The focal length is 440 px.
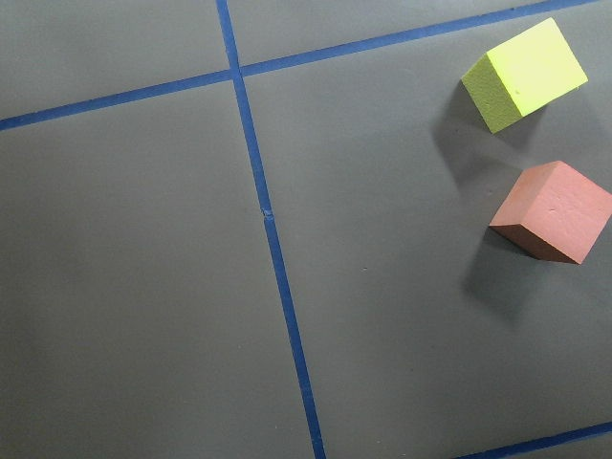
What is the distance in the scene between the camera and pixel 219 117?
40.8cm

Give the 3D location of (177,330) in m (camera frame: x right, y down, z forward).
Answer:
(-0.118, 0.090, 0.405)

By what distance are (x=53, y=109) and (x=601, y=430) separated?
1.921 ft

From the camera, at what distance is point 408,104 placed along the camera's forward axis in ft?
1.344

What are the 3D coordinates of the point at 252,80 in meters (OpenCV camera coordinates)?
(-0.049, -0.139, 0.409)

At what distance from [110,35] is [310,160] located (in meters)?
0.216

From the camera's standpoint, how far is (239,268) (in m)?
0.407

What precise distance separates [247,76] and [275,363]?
265mm

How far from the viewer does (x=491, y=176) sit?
410mm

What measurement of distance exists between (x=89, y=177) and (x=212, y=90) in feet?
0.453

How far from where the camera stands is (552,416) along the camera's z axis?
40.8 centimetres

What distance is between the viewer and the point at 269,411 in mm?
406

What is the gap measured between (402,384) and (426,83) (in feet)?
0.911

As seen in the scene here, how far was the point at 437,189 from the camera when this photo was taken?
0.409 meters

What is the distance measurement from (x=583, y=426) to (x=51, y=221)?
20.65 inches

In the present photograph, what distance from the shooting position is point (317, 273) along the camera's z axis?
0.408 meters

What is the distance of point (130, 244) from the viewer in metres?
0.406

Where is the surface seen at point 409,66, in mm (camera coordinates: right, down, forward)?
(95, -153, 410)
